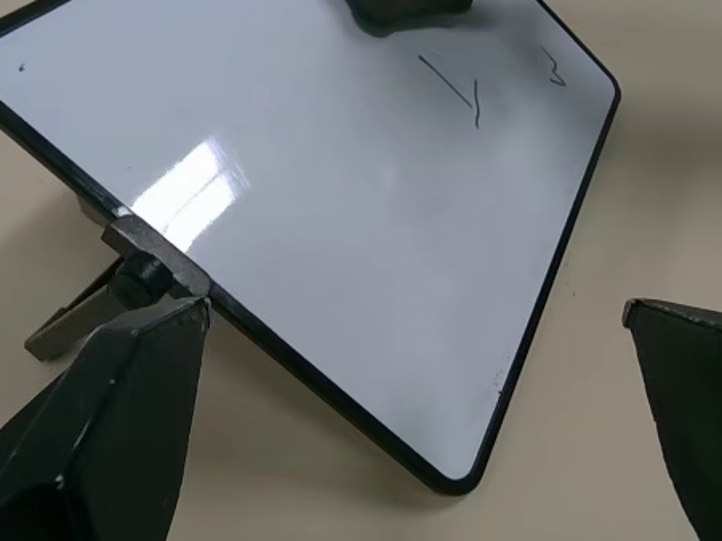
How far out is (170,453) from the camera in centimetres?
8.4

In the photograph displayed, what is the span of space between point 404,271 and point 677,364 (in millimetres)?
144

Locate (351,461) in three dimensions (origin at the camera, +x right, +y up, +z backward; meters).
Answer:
(-0.003, -0.067, -0.219)

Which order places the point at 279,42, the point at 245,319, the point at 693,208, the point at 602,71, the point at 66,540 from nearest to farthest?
the point at 66,540 → the point at 245,319 → the point at 279,42 → the point at 693,208 → the point at 602,71

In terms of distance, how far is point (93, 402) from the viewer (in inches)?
2.58

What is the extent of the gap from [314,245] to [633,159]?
8.07 inches

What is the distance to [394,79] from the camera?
0.265 metres

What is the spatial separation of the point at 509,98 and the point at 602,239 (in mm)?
82

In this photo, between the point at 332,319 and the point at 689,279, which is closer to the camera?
the point at 332,319

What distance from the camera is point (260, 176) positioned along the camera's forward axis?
20.8 centimetres

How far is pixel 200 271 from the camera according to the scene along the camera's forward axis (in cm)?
18.2

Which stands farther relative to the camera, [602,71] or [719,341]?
[602,71]

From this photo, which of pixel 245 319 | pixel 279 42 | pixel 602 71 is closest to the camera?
pixel 245 319

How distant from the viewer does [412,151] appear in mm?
254

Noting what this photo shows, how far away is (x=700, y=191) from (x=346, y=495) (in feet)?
0.752

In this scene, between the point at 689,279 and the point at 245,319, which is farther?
the point at 689,279

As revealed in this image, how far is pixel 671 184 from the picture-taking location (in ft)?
1.023

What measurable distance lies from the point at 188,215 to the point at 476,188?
0.128 m

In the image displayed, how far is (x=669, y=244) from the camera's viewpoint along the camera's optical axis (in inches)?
11.13

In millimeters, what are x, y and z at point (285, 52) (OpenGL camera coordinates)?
(-28, 83, -237)

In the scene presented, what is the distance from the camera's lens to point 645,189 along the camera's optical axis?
0.311 m

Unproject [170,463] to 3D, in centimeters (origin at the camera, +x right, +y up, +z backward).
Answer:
(-2.5, -2.6, -8.4)

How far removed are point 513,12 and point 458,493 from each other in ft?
0.852
